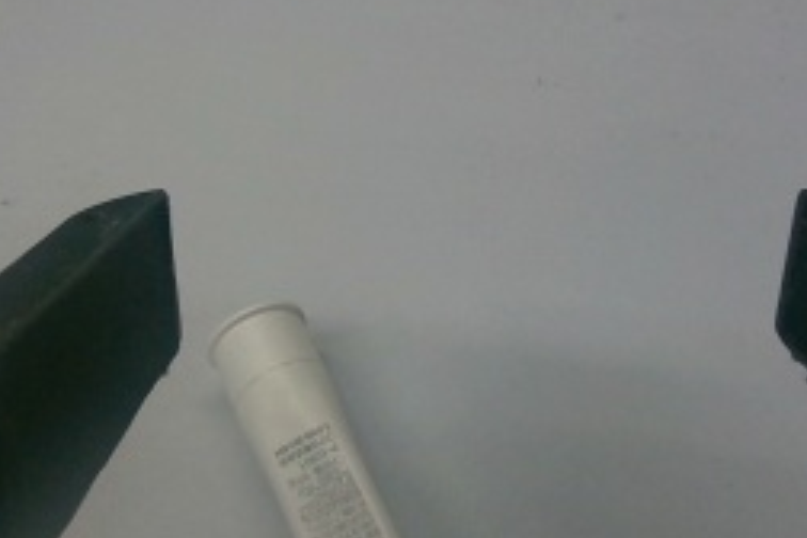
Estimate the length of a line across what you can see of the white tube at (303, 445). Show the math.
Physical span ≈ 1.9 cm
Edges: (264, 463), (346, 427)
Apparent span = √((346 - 264)² + (463 - 427)²) = 90 px
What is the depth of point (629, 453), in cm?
16.7
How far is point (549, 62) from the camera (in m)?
0.265
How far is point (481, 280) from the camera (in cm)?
20.4
